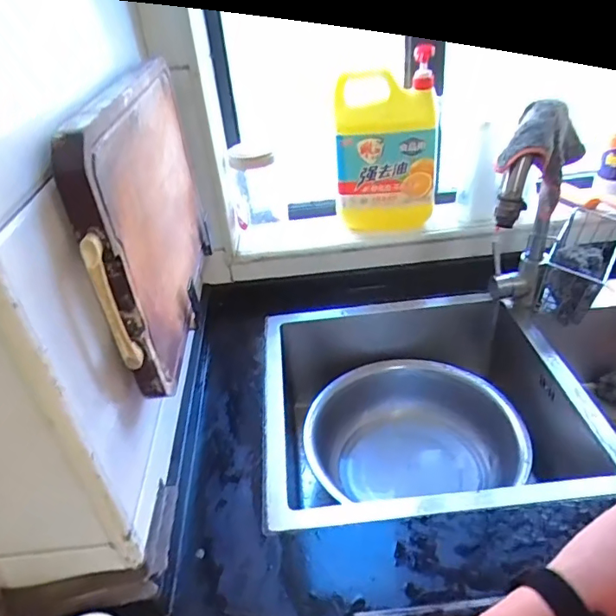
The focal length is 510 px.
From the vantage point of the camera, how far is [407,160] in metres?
0.827

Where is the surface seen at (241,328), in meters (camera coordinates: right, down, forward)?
(-0.124, 0.038, 0.961)

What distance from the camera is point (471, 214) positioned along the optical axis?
884 mm

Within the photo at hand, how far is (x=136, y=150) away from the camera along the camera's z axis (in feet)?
1.619

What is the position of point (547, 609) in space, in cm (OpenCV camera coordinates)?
(16.2, 20.4, 34.7)

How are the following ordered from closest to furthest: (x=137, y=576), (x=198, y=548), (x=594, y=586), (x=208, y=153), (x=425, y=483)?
1. (x=594, y=586)
2. (x=137, y=576)
3. (x=198, y=548)
4. (x=208, y=153)
5. (x=425, y=483)

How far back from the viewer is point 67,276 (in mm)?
404

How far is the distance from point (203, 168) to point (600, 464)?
0.723 m

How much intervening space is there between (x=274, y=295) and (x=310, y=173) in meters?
0.232

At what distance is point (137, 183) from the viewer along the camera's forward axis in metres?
0.486

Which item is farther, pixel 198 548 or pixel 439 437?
pixel 439 437

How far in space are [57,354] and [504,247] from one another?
0.743 m

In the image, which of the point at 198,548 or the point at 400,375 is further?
the point at 400,375

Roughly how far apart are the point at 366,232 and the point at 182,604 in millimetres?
636

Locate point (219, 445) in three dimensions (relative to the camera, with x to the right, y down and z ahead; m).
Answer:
(-0.117, 0.182, 0.674)

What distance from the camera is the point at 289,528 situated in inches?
22.91

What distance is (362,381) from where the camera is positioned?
0.921 m

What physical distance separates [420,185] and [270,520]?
1.897 ft

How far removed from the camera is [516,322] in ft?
2.690

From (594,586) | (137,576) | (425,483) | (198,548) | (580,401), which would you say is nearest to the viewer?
(594,586)

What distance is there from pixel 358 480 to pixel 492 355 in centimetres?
30.6

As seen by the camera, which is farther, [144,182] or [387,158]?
[387,158]

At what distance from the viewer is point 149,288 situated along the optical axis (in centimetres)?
49.4
